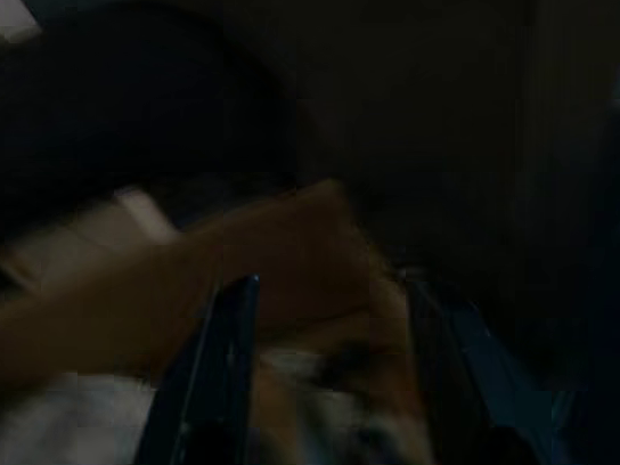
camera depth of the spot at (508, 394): 0.071 meters
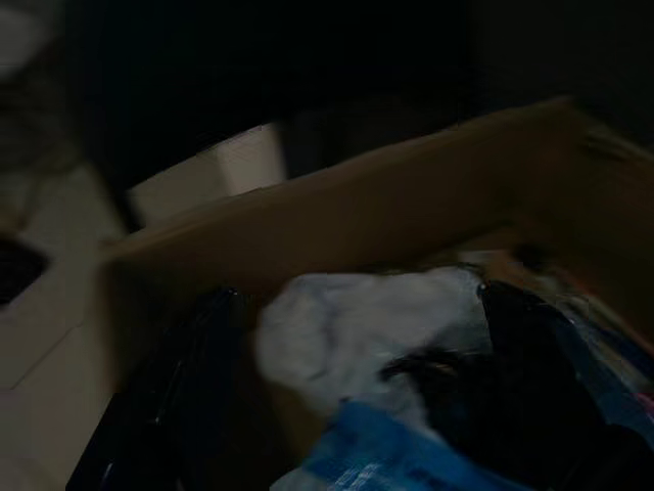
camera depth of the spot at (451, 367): 0.285 meters
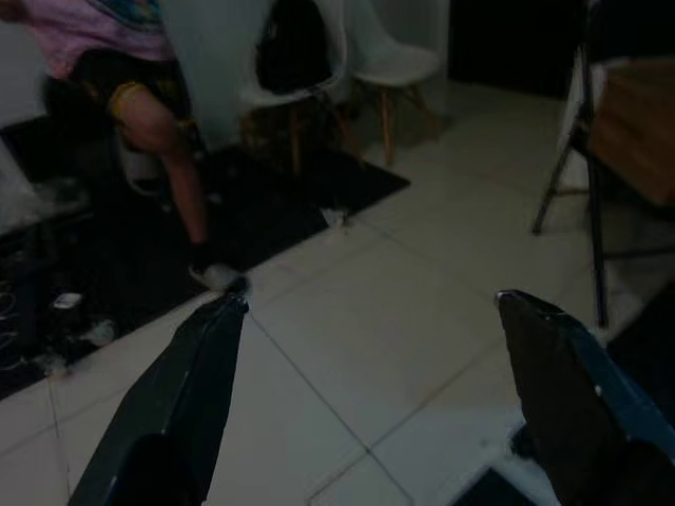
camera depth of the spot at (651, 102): 0.803 meters
